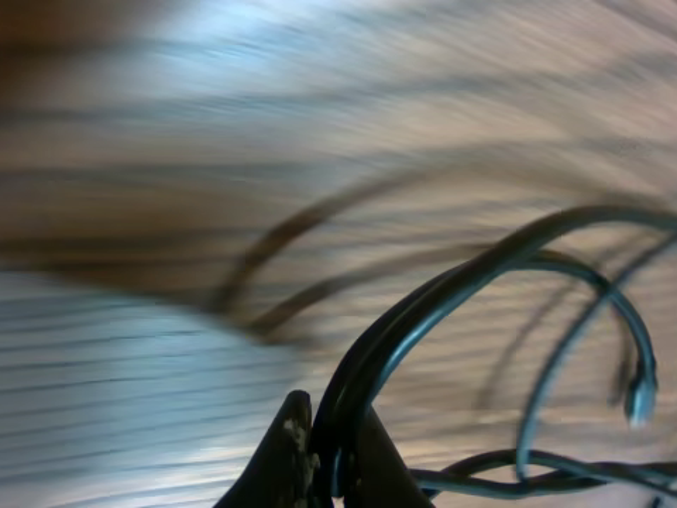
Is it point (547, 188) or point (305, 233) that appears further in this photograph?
point (547, 188)

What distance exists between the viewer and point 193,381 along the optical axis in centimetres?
10.1

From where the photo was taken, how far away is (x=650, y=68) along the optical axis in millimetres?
106

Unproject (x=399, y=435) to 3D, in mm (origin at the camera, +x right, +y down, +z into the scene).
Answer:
(19, 58, 145)

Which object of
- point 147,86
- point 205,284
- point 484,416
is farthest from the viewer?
point 484,416

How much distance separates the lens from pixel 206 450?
0.114m

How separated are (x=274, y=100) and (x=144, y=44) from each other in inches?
0.83

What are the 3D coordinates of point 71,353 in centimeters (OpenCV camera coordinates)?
(-5.0, 1.9, 8.6)

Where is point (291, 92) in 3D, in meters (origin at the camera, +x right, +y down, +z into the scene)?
(-0.008, -0.027, 0.077)

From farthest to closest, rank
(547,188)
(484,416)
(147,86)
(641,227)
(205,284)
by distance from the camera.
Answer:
(484,416) → (641,227) → (547,188) → (205,284) → (147,86)

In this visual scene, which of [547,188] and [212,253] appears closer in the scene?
[212,253]

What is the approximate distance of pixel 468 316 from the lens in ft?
0.413

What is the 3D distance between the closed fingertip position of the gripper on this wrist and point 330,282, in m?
0.028

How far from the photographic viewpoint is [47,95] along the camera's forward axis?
6.4cm

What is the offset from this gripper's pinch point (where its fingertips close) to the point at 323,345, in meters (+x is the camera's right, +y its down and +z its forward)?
(-0.002, -0.012, 0.015)

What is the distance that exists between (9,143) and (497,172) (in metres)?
0.092

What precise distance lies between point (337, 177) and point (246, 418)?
0.065 meters

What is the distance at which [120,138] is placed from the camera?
0.070 m

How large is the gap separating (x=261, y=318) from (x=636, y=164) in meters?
0.106

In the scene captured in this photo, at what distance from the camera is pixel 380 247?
0.102 meters

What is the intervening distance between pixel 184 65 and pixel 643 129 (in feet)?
0.367

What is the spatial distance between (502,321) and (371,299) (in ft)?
0.154

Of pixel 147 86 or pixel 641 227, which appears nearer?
pixel 147 86

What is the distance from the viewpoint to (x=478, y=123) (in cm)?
9.5

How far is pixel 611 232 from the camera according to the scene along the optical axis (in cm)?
13.1

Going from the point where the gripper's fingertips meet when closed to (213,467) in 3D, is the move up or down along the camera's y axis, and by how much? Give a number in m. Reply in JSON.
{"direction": "down", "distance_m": 0.022}

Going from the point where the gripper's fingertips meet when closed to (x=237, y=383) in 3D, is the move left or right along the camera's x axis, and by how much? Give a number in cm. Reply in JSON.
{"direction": "left", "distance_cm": 2.2}
